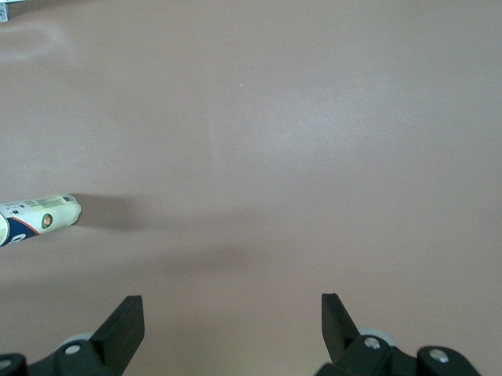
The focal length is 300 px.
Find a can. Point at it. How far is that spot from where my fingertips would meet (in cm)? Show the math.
Where the fingertips would meet: pixel (232, 299), depth ≈ 16.4 cm
Can: pixel (38, 220), depth ≈ 55.0 cm
Ahead = object depth - fingertip depth = 55.0 - 16.4 = 38.6 cm
Right of the fingertips ≈ -38.1 cm
Down from the fingertips ≈ -0.2 cm
Straight-line distance = √(ahead² + right² + down²) = √(38.6² + (-38.1)² + (-0.2)²) = 54.2 cm
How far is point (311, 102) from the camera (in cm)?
64.0
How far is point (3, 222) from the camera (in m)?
0.48
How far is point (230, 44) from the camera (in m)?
0.64
